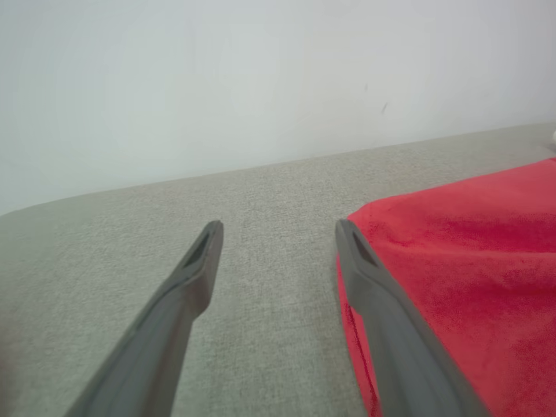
**Question:** which is deeper the spot at pixel [245, 255] or the spot at pixel [230, 99]
Answer in a sentence.
**Answer:** Of the spot at pixel [245, 255] and the spot at pixel [230, 99], the camera is farther from the spot at pixel [230, 99].

**Question:** Estimate the true distance between the spot at pixel [3, 81] and the spot at pixel [448, 102]. (Unit: millimetres) Answer in a sentence.
**Answer:** The spot at pixel [3, 81] and the spot at pixel [448, 102] sit about 661 mm from each other.

**Question:** How far does the spot at pixel [448, 102] lie from the point of view of this shot? (Unit: millimetres) Answer in a sentence.
**Answer:** The estimated depth of the spot at pixel [448, 102] from the camera is 465 mm.

**Question:** Less than 600 mm between the lens and the spot at pixel [141, 123]?
**Answer:** yep

